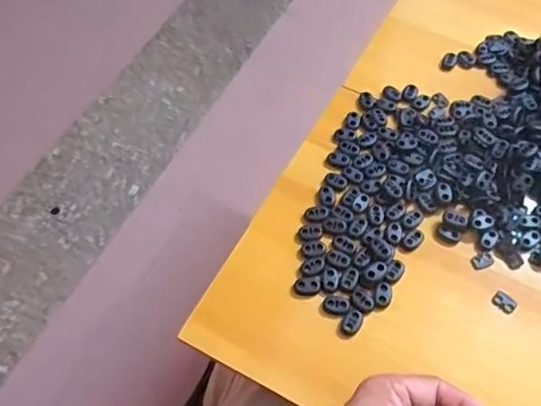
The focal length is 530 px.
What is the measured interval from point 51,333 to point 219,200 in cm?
40.2

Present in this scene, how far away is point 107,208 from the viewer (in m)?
1.062

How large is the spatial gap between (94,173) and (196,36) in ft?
1.601

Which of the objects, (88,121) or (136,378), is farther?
(88,121)

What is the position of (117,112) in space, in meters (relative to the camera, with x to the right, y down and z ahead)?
(-0.341, -0.203, 1.198)

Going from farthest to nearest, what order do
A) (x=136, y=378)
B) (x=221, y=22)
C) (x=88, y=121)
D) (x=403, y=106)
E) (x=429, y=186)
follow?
(x=221, y=22), (x=88, y=121), (x=136, y=378), (x=403, y=106), (x=429, y=186)

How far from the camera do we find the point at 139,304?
104.1 cm

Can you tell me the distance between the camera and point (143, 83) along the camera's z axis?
4.047ft

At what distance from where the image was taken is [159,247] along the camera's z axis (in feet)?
3.498

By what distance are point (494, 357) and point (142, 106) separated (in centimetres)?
99.3

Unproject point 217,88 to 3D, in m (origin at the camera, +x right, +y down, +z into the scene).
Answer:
(-0.122, -0.263, 1.218)

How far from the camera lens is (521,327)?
1.378 ft

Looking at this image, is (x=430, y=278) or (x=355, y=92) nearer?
(x=430, y=278)

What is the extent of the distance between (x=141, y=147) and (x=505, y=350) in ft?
2.986

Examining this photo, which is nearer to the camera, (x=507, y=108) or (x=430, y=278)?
(x=430, y=278)

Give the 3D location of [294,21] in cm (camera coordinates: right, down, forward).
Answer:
(6.0, -44.4, 128.6)

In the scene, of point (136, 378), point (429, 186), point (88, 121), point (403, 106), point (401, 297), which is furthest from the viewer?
point (88, 121)

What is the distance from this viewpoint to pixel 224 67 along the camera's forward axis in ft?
4.159

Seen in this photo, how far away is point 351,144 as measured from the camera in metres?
0.505

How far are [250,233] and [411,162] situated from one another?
0.166 meters

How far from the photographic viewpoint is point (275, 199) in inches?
18.67

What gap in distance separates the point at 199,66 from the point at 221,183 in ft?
1.060

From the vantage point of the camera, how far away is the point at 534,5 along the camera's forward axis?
23.67 inches
